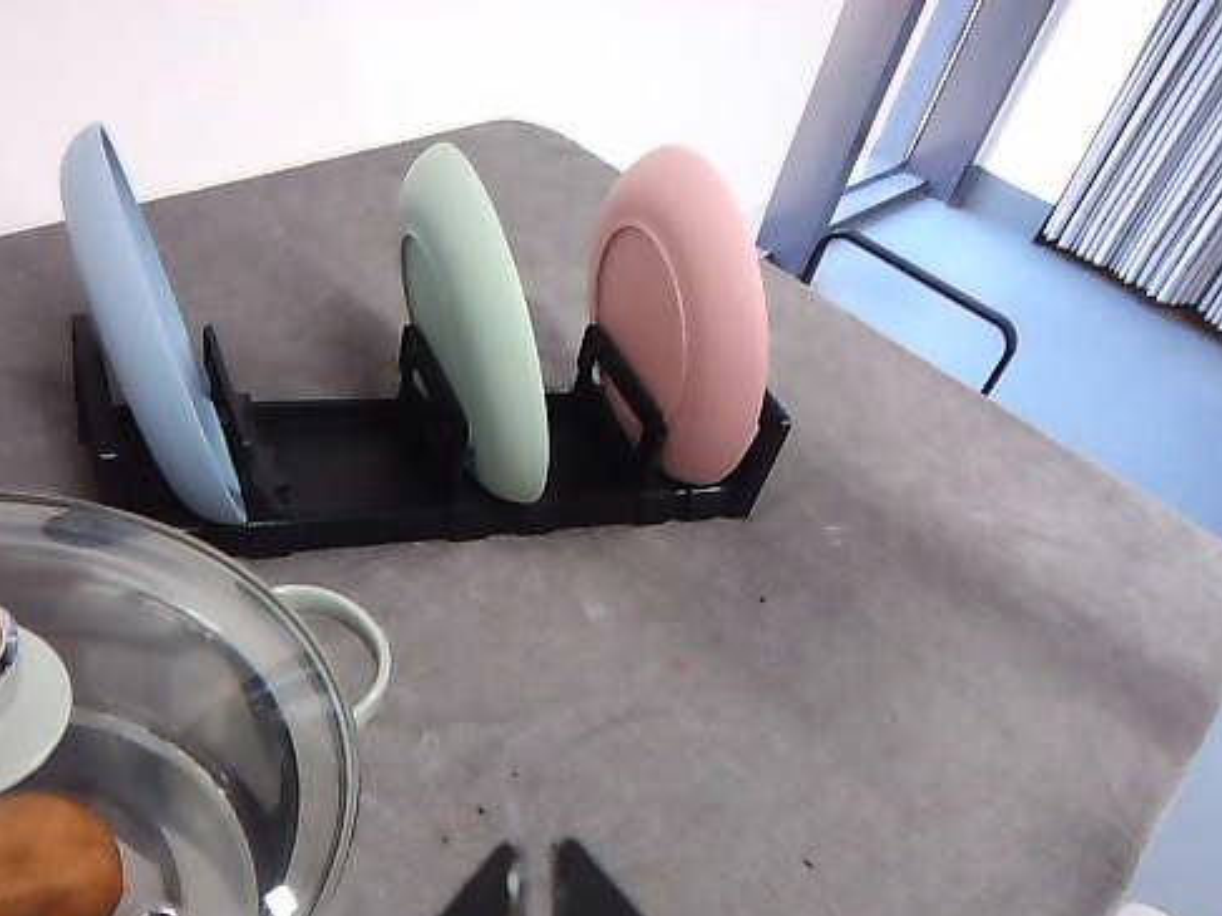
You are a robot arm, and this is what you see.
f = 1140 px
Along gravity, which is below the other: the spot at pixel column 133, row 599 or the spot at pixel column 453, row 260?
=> the spot at pixel column 133, row 599
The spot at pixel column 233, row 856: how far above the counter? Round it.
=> 4cm
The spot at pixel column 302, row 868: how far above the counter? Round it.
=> 12cm
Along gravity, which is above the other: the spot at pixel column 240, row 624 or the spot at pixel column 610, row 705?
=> the spot at pixel column 240, row 624
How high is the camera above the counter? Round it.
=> 45cm
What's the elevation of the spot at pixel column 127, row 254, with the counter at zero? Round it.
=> 17cm
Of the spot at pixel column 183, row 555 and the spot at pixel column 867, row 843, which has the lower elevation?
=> the spot at pixel column 867, row 843
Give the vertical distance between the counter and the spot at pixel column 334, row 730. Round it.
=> 13cm
